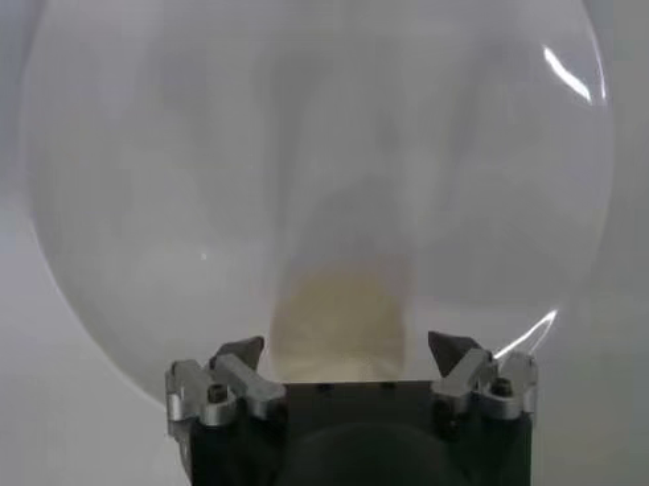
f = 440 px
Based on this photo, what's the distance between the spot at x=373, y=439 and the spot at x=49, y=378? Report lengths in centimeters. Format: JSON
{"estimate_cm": 19.9}
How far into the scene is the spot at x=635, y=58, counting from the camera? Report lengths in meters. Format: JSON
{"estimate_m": 0.272}
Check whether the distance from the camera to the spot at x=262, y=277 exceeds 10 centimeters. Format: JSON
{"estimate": true}
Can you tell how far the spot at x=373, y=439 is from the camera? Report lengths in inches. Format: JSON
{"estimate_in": 5.2}
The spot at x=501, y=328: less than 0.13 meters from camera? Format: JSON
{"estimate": false}
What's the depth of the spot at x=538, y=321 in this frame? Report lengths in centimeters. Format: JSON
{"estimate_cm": 28.1}
